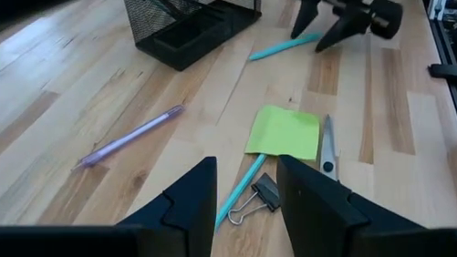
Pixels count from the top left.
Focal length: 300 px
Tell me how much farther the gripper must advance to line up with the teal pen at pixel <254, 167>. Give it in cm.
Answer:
17.7
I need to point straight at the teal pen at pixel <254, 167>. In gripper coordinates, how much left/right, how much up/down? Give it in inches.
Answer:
0.9 right / 3.8 down
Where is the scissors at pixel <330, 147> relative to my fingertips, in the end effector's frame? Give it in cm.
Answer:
11.0 right / 8.6 down / 20.1 forward
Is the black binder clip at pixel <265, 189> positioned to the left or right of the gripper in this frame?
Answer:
right
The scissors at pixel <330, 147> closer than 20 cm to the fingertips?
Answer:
no
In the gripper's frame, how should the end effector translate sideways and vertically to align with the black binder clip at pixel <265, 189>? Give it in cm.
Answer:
3.2 right / 10.6 down
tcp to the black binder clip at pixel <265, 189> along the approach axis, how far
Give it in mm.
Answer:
149
